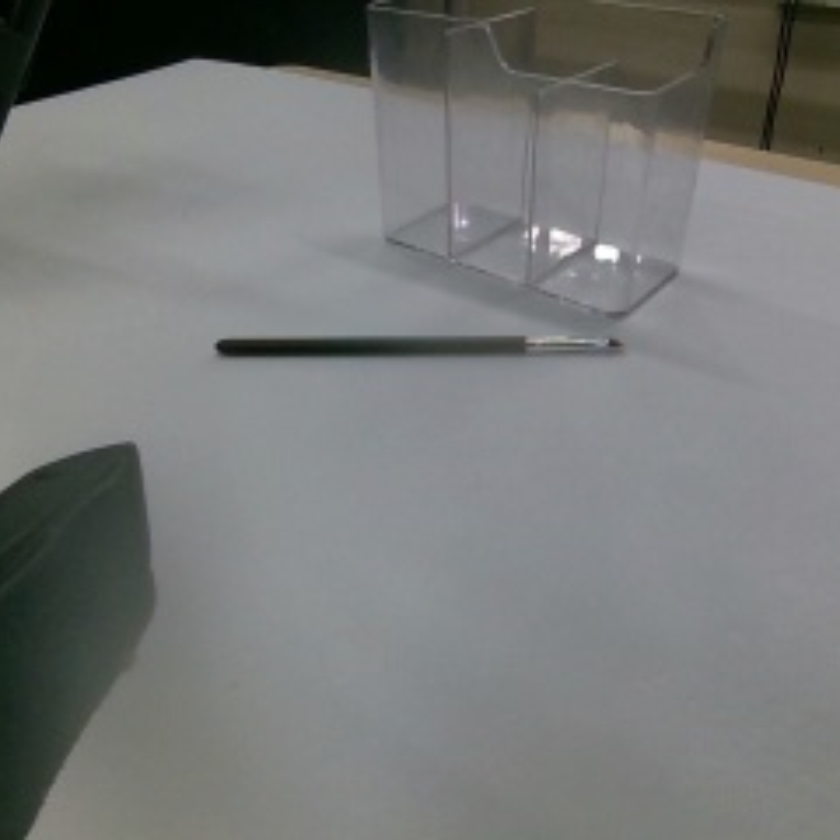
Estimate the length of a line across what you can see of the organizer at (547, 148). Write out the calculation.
Physical size ≈ 13.2 cm
Opposite edges: (379, 159), (698, 159)
Apparent size = 698 - 379 = 319 px
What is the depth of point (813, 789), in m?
0.151
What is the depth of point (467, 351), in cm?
28.0
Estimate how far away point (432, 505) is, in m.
0.217
